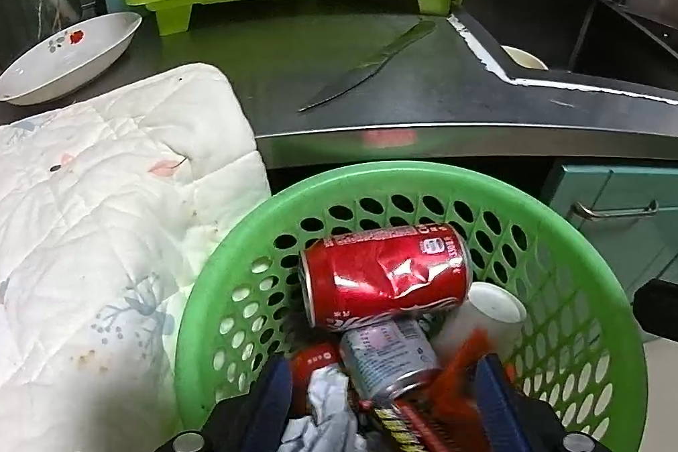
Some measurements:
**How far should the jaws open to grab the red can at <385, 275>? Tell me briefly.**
The width of the red can at <385, 275> is 5.9 centimeters.

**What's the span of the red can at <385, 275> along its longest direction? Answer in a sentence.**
The length of the red can at <385, 275> is about 11.1 centimeters.

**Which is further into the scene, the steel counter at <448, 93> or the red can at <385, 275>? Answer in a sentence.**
Looking at the steel counter at <448, 93> and the red can at <385, 275>, the one further back is the steel counter.

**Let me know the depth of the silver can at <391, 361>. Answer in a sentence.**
The camera sees the silver can at <391, 361> at a depth of 28.1 centimeters.

